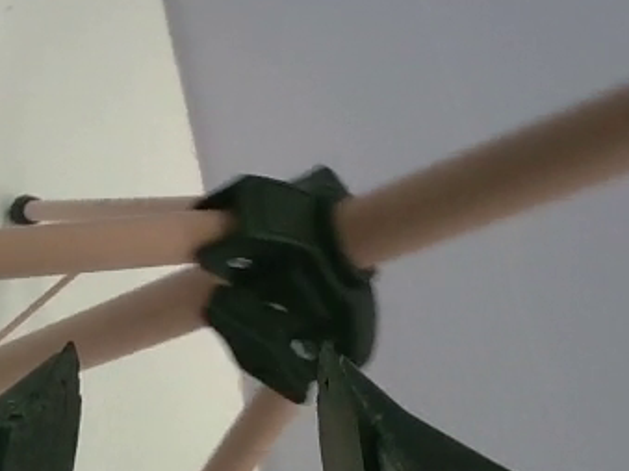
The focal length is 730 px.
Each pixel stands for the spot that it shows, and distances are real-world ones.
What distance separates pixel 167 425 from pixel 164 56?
1.180 ft

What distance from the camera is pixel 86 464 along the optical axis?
0.43 metres

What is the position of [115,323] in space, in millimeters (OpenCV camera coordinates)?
(-57, 25, 203)

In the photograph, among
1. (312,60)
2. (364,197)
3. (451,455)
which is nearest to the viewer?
(451,455)

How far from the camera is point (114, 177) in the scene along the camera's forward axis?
0.56 metres

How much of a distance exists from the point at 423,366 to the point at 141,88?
0.34m

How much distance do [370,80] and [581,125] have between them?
18.51 inches

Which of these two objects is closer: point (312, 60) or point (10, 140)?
point (10, 140)

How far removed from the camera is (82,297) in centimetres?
48.5

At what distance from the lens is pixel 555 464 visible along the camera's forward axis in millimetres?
505

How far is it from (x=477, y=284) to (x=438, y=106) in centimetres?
14.3

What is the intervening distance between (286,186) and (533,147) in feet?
0.19

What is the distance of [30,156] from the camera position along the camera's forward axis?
0.49 m

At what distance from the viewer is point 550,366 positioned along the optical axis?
0.52m

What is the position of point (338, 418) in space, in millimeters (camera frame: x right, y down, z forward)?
(4, 30, 120)

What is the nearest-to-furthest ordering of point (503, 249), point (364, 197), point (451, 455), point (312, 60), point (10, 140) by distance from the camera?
point (451, 455) → point (364, 197) → point (10, 140) → point (503, 249) → point (312, 60)

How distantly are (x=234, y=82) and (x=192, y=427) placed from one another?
328 millimetres

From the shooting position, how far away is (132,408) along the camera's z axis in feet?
1.59

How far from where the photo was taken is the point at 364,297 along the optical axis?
19.6cm

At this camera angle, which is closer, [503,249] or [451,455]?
[451,455]

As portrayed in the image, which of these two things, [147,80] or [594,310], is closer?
[594,310]

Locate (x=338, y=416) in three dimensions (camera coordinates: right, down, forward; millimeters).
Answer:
(4, 30, 121)

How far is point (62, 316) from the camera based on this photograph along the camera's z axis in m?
0.46
